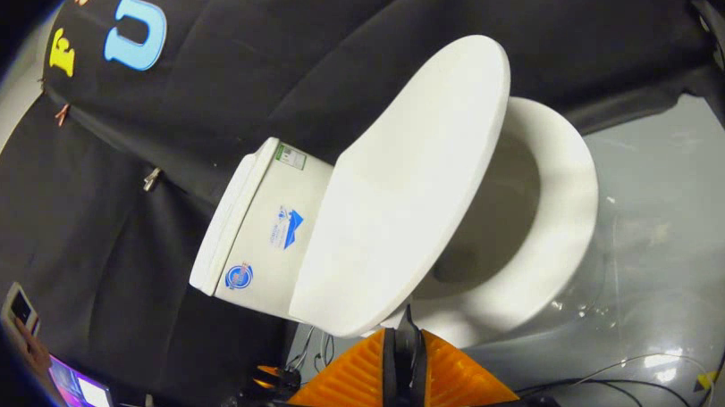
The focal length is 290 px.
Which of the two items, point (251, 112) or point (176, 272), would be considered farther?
point (176, 272)

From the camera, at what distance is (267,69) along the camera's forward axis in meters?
0.649

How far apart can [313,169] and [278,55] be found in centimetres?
34.6

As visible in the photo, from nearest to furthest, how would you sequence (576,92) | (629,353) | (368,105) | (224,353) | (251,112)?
(629,353) → (576,92) → (368,105) → (251,112) → (224,353)

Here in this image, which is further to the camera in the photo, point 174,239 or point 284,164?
point 174,239

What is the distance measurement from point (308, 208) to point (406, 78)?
0.386 metres

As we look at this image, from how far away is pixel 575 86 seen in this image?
471 mm

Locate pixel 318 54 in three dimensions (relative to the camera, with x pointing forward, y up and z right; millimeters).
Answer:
(589, 390, -112)

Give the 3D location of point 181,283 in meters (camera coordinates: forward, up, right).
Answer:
(1.064, -0.381, -0.811)

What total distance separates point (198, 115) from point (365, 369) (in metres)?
1.032

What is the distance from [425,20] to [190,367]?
155.9cm

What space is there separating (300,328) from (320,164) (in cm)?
110.6

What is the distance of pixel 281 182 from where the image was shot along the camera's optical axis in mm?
558

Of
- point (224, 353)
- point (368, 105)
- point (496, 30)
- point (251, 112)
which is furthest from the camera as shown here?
point (224, 353)

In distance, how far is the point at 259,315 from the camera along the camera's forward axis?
1269 millimetres

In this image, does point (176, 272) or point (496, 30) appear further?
point (176, 272)

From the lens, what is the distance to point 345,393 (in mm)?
82

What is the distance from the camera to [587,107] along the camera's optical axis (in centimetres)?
50.4

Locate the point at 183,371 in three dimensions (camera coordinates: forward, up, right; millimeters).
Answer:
(875, -798, -812)

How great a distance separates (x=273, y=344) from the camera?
1259 mm

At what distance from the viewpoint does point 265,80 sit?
684mm

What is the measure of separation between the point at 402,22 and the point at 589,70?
0.412 metres

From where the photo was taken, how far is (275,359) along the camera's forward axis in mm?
1236
